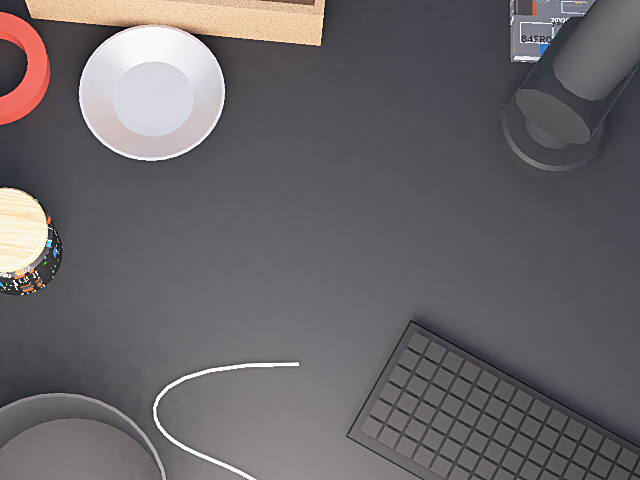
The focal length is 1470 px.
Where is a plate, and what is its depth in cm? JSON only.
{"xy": [152, 92], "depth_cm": 150.1}
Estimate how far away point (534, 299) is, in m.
1.463
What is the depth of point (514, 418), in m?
1.413
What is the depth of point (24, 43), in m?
1.488
